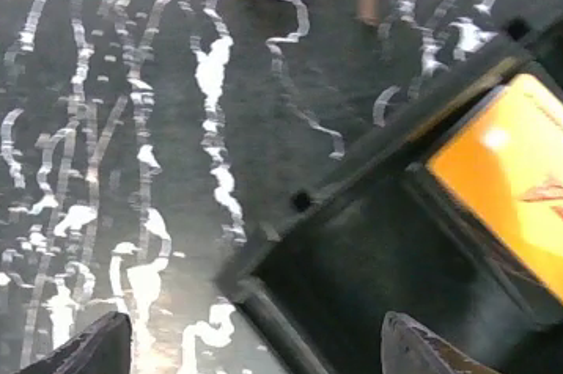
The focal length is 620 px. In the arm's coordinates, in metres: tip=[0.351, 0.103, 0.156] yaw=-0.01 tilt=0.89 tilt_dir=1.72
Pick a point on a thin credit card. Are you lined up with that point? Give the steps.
Thin credit card: at (527, 165)
Spot straight below the gripper: (323, 293)
Offset right in the picture ≈ 0.085 m
Offset up in the picture ≈ 0.053 m
Picture right, in the arm's axes = (cos(yaw), sin(yaw)) = (cos(-0.01), sin(-0.01)) = (1.000, -0.010)
Picture up, in the arm's axes = (-sin(yaw), cos(yaw)) = (0.010, 1.000)
Move = offset right · picture right + offset up · picture up = 0.085 · (1.000, -0.010) + 0.053 · (0.010, 1.000) = (0.086, 0.052) m
Target = tip + move = (0.351, 0.103) + (0.086, 0.052) = (0.437, 0.155) m
Length of the move = √(0.086² + 0.052²) = 0.100 m
Lined up (within 0.02 m)? 0.100 ≥ 0.02, so no
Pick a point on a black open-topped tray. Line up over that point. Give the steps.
Black open-topped tray: at (365, 247)
Spot straight below the gripper: (323, 293)
Offset right in the picture ≈ 0.020 m
Offset up in the picture ≈ 0.021 m
Picture right, in the arm's axes = (cos(yaw), sin(yaw)) = (cos(-0.01), sin(-0.01)) = (1.000, -0.010)
Picture up, in the arm's axes = (-sin(yaw), cos(yaw)) = (0.010, 1.000)
Move = offset right · picture right + offset up · picture up = 0.020 · (1.000, -0.010) + 0.021 · (0.010, 1.000) = (0.020, 0.021) m
Target = tip + move = (0.351, 0.103) + (0.020, 0.021) = (0.371, 0.124) m
Length of the move = √(0.020² + 0.021²) = 0.029 m
Lined up already (within 0.02 m)? 0.029 ≥ 0.02, so no
